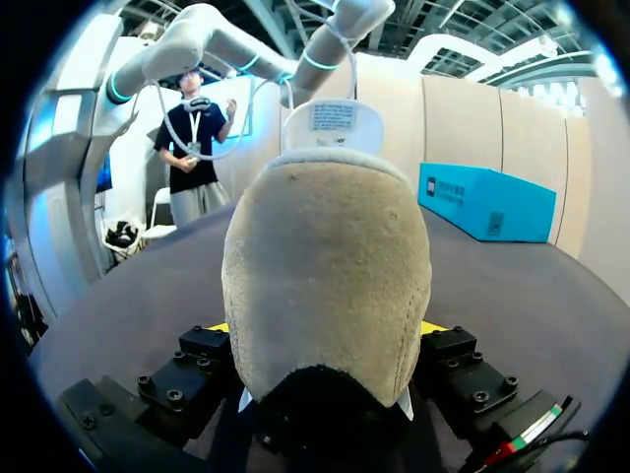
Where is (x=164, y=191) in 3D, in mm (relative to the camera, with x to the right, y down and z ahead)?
(-1648, -512, 1557)

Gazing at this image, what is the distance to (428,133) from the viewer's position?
1.573 m

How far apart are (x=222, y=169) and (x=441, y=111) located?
7.240 ft

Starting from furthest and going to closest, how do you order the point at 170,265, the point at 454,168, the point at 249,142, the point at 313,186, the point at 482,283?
1. the point at 249,142
2. the point at 454,168
3. the point at 170,265
4. the point at 482,283
5. the point at 313,186

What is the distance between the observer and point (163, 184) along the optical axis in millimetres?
1923

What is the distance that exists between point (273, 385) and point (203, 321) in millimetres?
134

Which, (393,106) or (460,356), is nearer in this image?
(460,356)

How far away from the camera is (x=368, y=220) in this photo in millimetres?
54

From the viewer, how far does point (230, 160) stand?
5.925 feet

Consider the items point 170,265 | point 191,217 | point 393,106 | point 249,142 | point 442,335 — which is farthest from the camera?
point 249,142

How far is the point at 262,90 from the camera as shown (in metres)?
1.594

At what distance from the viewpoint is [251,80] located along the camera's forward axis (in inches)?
55.38

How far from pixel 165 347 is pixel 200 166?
4.308 ft

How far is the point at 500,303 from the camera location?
15.9cm

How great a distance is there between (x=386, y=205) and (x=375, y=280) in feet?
0.068

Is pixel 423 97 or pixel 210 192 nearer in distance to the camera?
pixel 210 192

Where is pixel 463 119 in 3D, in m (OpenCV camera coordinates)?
(1.229, -1.123, 1.349)

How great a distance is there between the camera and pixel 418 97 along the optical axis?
1.432 m

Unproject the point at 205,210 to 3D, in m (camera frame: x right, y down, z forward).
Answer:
(-0.837, -0.218, 1.215)

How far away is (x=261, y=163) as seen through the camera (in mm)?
1867

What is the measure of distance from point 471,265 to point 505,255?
0.113m

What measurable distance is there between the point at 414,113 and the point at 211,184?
69.30 inches

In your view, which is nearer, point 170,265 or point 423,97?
point 170,265
